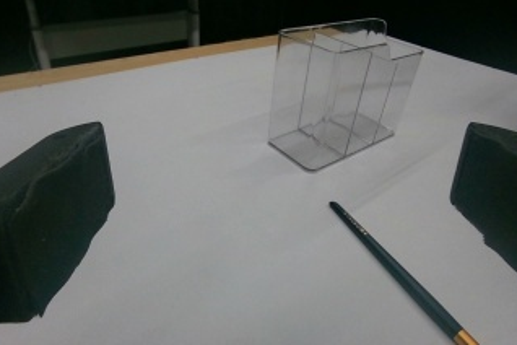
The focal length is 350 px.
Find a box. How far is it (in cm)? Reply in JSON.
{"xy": [340, 93], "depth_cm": 26.2}
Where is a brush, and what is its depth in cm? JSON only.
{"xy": [399, 272], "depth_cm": 20.9}
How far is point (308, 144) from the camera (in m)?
0.289
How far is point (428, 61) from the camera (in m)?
0.596
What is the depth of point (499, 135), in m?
0.080
